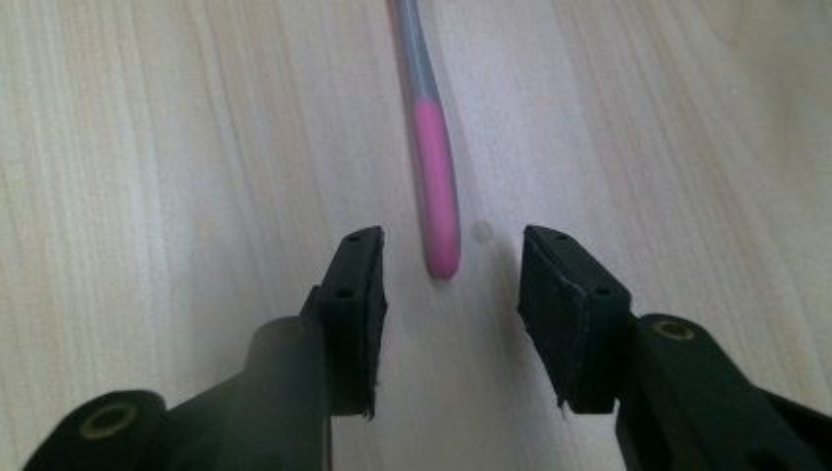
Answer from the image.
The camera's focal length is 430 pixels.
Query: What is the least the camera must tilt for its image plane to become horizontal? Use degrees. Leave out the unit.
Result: 6
